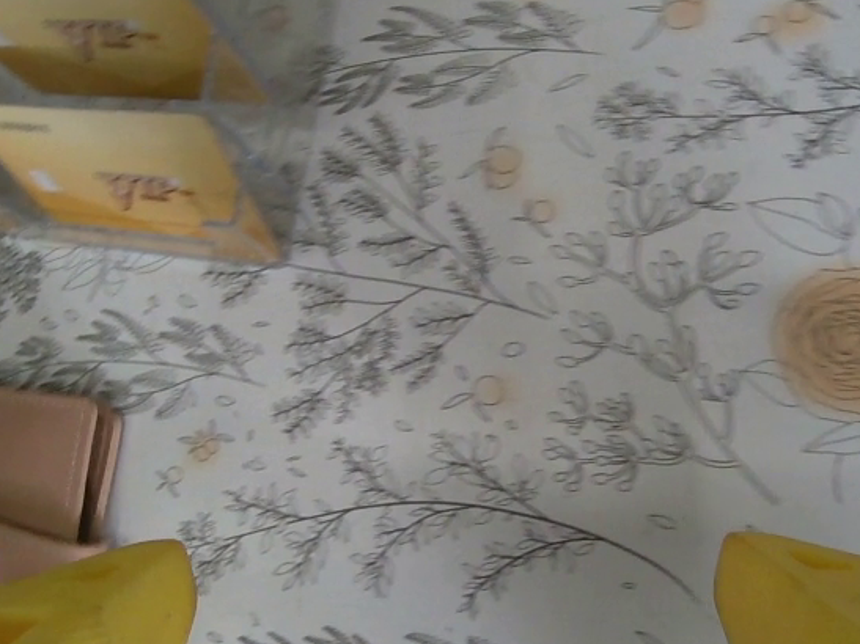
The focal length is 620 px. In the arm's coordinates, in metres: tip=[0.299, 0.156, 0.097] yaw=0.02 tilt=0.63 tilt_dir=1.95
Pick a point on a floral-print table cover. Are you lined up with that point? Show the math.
Floral-print table cover: at (452, 451)
Spot straight below the gripper: (527, 501)
Offset right in the picture ≈ -0.021 m
Offset up in the picture ≈ 0.014 m
Picture right, in the arm's axes = (cos(yaw), sin(yaw)) = (cos(0.02), sin(0.02)) = (1.000, 0.020)
Picture up, in the arm's axes = (-sin(yaw), cos(yaw)) = (-0.020, 1.000)
Move = offset right · picture right + offset up · picture up = -0.021 · (1.000, 0.020) + 0.014 · (-0.020, 1.000) = (-0.021, 0.014) m
Goal = tip + move = (0.299, 0.156) + (-0.021, 0.014) = (0.278, 0.170) m
Length of the move = √((-0.021)² + 0.014²) = 0.025 m
Lined up (within 0.02 m)? 0.025 ≥ 0.02, so no
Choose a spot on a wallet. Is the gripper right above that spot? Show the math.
Wallet: at (29, 459)
Spot straight below the gripper: (527, 501)
Offset right in the picture ≈ -0.160 m
Offset up in the picture ≈ 0.013 m
Picture right, in the arm's axes = (cos(yaw), sin(yaw)) = (cos(0.02), sin(0.02)) = (1.000, 0.020)
Picture up, in the arm's axes = (-sin(yaw), cos(yaw)) = (-0.020, 1.000)
Move = offset right · picture right + offset up · picture up = -0.160 · (1.000, 0.020) + 0.013 · (-0.020, 1.000) = (-0.160, 0.010) m
Goal = tip + move = (0.299, 0.156) + (-0.160, 0.010) = (0.139, 0.166) m
Length of the move = √((-0.160)² + 0.010²) = 0.160 m
Lined up (within 0.02 m)? 0.160 ≥ 0.02, so no
